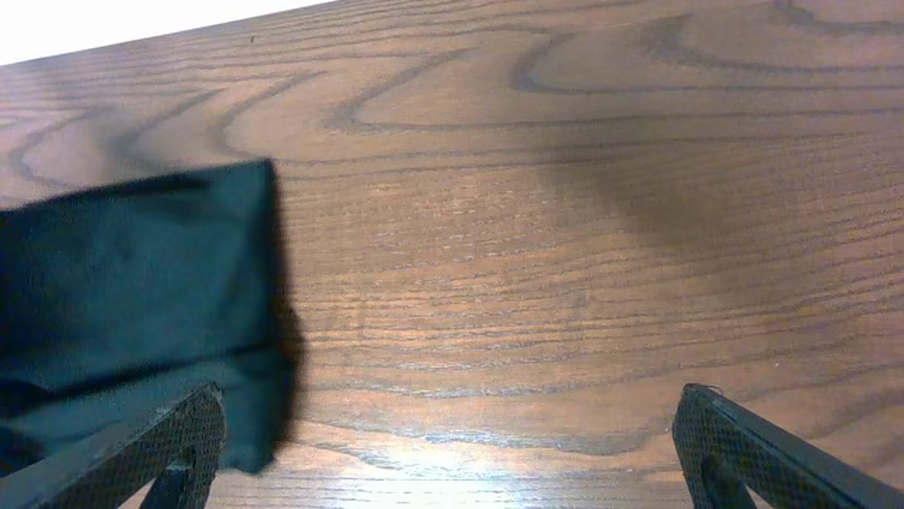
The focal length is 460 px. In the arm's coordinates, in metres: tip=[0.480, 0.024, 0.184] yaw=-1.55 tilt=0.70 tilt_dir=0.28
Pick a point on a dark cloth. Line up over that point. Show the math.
Dark cloth: pixel (139, 260)
Where the gripper would land: (517, 385)
Offset right in the image ≈ -0.267 m
Offset up in the image ≈ 0.084 m
Image right, in the arm's axes = (cos(yaw), sin(yaw)) = (cos(-1.55), sin(-1.55)) = (0.021, -1.000)
Image up, in the arm's axes = (-sin(yaw), cos(yaw)) = (1.000, 0.021)
Move = offset right * image right + offset up * image up = -0.267 * (0.021, -1.000) + 0.084 * (1.000, 0.021) = (0.078, 0.269) m
Goal = tip + move = (0.480, 0.024) + (0.078, 0.269) = (0.558, 0.293) m
Distance to move = sqrt(0.078^2 + 0.269^2) = 0.280 m
Lined up before the move (within 0.02 m)? 0.280 >= 0.02, so no
